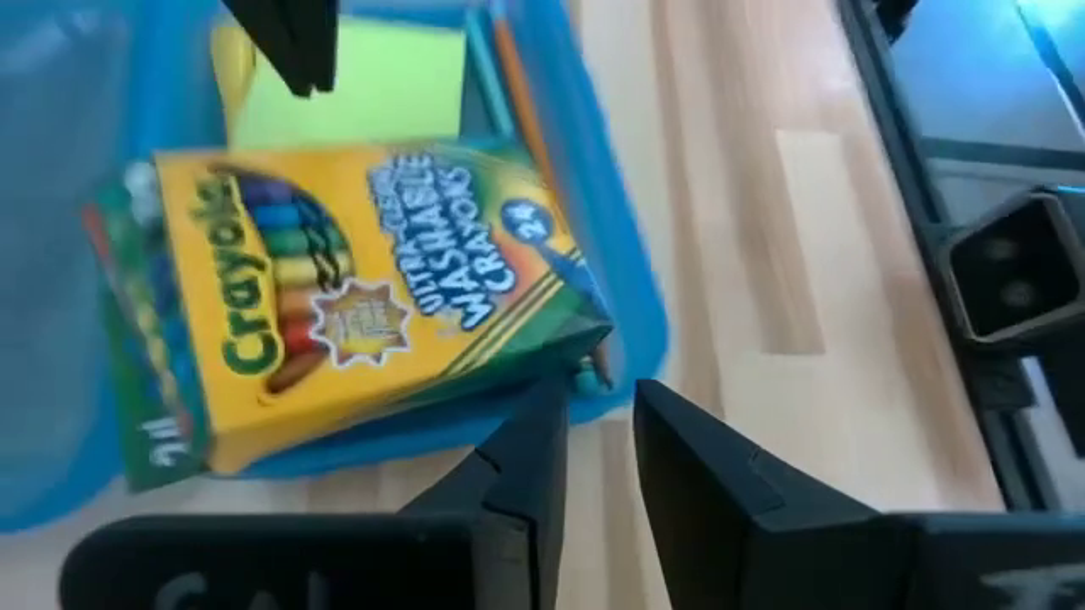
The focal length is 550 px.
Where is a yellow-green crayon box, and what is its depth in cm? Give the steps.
Location: (390, 290)
Endpoints: (188, 315), (577, 248)
Span in the image = √((577 − 188)² + (315 − 248)²) = 395 px
Physical span ≈ 9.1 cm
Depth = focal length × physical span / span in the image = 550 × 9.1 / 395 = 12.7 cm
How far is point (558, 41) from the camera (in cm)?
21.6
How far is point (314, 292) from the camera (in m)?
0.119
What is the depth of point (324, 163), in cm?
13.6
